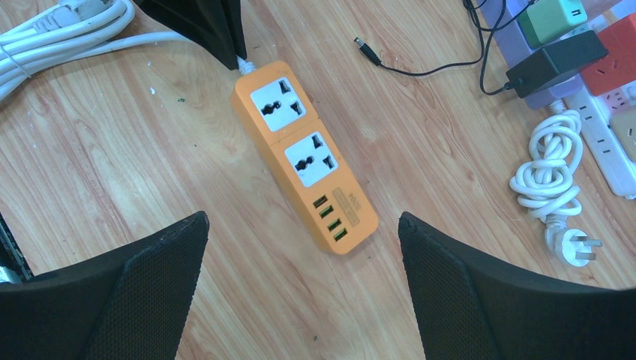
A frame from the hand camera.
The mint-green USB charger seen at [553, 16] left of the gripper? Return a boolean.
False

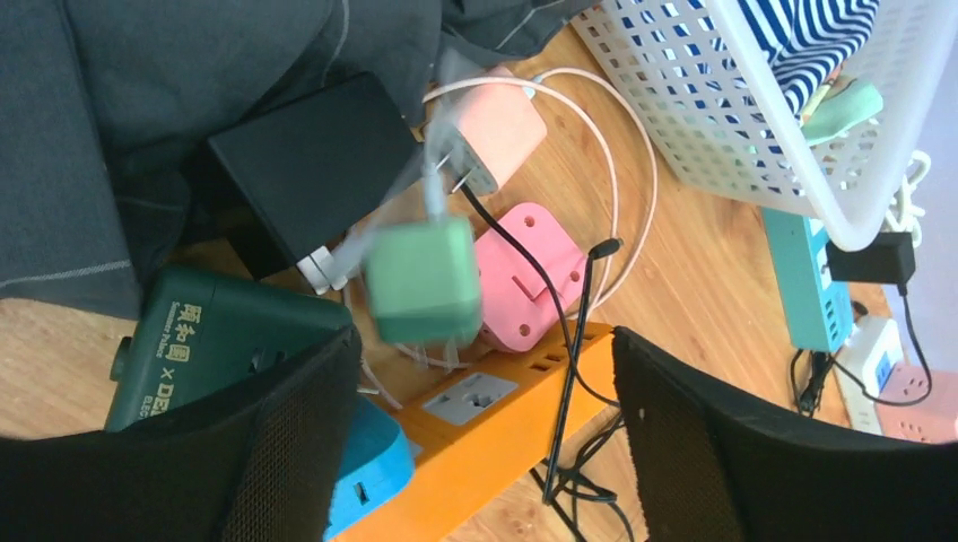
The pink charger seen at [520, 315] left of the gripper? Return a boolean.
False

